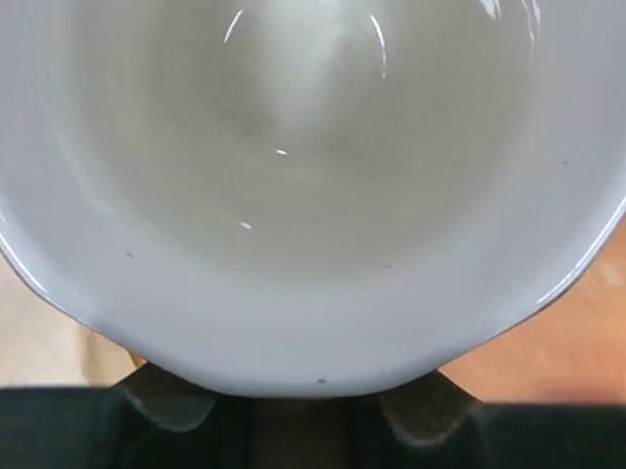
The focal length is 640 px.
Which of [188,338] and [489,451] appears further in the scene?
[188,338]

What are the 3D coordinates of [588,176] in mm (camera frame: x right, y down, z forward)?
(37, -8, 85)

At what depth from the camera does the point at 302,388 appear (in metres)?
0.077

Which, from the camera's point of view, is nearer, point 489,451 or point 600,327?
point 489,451

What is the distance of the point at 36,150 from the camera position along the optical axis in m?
0.081

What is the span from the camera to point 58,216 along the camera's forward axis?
79 mm

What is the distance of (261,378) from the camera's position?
3.04 inches

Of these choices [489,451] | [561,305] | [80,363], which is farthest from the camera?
[561,305]

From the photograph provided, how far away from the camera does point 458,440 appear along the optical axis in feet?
0.108

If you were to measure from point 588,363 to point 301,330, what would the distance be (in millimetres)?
277

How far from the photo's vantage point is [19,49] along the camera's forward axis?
8.1cm

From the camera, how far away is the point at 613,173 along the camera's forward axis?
0.082 metres

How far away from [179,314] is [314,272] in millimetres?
21

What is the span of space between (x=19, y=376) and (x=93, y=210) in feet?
0.769

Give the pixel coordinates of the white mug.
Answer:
[304,101]

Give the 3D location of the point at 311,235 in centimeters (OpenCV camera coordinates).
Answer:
(0.0, 0.0, 10.1)

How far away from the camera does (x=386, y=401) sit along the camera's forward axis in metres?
0.079

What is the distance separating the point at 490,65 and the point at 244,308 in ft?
0.192
